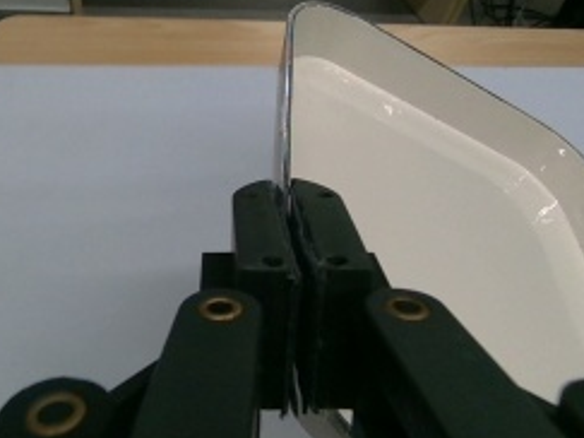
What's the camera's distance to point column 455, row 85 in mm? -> 248 millimetres
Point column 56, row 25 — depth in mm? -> 378 millimetres
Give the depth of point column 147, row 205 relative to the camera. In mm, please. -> 267 millimetres
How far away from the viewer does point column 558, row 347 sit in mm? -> 210 millimetres
